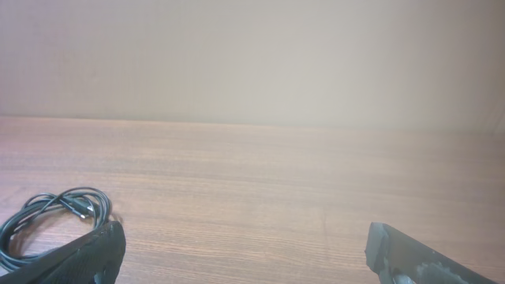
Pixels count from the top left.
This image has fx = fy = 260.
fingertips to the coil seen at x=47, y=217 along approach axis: 8 in
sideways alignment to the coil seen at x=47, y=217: left by 11 in
